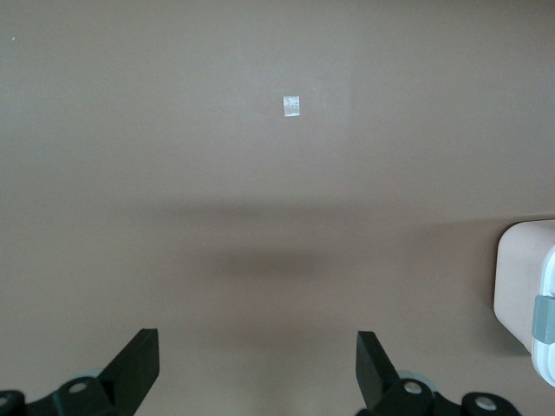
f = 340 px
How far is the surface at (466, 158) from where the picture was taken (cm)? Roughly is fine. around 54 cm
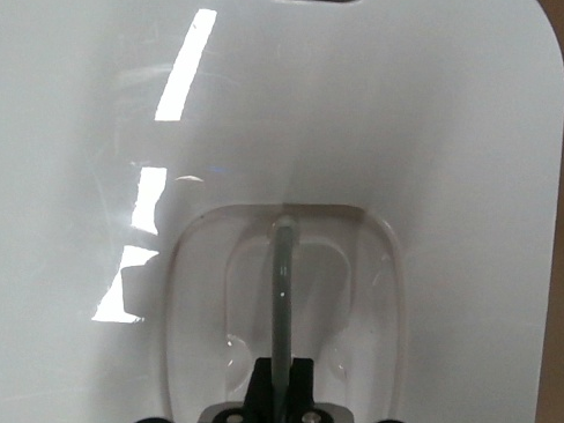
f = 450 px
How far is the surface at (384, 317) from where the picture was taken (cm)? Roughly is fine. around 19 cm
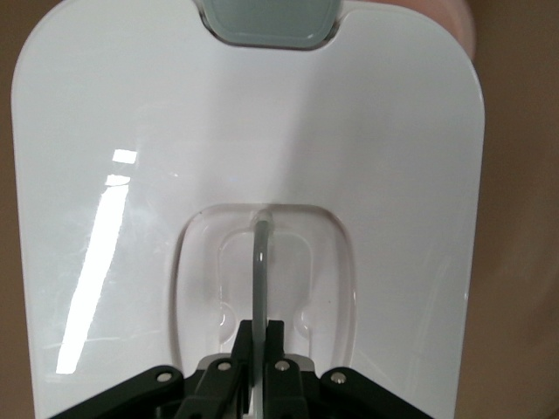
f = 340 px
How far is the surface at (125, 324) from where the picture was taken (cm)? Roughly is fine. around 18 cm
